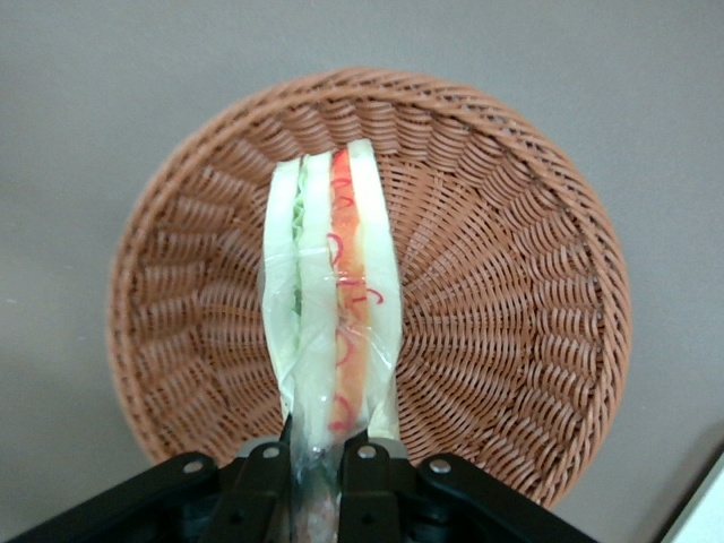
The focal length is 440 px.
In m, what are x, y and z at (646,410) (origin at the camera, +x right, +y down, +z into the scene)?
(0.198, 0.093, 0.306)

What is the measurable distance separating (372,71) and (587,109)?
14.7 cm

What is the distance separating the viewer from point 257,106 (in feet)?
0.739

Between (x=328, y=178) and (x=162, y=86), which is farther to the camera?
(x=162, y=86)

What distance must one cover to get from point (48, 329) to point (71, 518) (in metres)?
0.267

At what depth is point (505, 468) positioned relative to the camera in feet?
0.903

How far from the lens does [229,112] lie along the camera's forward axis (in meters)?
0.224

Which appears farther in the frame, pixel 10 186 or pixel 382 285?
pixel 10 186

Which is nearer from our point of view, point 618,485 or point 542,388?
point 542,388

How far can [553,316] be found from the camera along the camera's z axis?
268mm

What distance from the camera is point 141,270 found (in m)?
0.247

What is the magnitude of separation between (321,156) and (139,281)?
132 mm

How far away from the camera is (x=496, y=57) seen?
271 millimetres

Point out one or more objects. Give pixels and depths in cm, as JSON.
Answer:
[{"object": "basket", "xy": [509, 294], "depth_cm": 28.0}, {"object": "sandwich", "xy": [335, 306], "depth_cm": 15.1}]

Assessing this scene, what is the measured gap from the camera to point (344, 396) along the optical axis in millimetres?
135

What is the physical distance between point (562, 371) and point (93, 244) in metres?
0.315

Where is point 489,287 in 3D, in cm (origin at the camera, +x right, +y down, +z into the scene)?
(7.9, 0.7, 27.7)

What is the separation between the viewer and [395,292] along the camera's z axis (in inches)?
6.16
